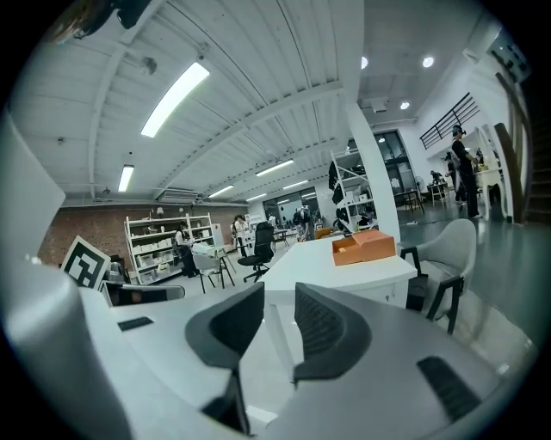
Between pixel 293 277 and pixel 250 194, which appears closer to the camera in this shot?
pixel 293 277

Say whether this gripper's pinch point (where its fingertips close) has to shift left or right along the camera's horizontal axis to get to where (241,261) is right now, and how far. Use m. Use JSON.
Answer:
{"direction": "left", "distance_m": 0.651}

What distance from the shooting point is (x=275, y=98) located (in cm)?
168.9

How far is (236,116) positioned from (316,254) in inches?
100.50

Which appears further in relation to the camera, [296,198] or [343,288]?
[296,198]

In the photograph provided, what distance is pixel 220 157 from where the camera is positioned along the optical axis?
308.6cm

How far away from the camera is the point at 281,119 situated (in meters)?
2.261

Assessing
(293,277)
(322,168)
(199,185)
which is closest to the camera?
(293,277)

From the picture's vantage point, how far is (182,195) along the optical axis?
4.067 meters

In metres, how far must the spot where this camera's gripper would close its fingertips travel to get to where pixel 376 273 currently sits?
0.448

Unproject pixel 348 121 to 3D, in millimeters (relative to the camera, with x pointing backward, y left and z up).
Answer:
(-1782, -1228, 1711)

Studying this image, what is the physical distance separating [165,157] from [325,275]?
3669mm

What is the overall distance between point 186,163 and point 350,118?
11.771 ft

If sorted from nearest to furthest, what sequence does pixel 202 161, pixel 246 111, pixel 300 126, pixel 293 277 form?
pixel 293 277, pixel 246 111, pixel 300 126, pixel 202 161

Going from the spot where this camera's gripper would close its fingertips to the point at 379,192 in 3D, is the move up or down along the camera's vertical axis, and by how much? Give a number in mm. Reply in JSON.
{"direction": "up", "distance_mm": 464}

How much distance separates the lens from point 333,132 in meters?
2.951

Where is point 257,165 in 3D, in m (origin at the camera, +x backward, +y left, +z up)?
(-4.086, 0.657, 1.794)

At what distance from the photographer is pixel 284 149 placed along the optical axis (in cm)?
344.5

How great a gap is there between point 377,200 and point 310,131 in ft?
7.586

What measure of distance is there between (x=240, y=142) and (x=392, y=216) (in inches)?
129.99

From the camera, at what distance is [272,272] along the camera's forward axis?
0.636m

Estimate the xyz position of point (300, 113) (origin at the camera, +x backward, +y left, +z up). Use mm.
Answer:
(-2151, -444, 2111)

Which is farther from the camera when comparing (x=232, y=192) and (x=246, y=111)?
(x=232, y=192)

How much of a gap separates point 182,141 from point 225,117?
102.7 cm

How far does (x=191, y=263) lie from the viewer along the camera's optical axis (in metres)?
3.349

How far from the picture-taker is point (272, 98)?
5.518 ft

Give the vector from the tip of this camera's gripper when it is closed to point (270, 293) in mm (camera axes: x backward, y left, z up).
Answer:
(-359, 20, -236)
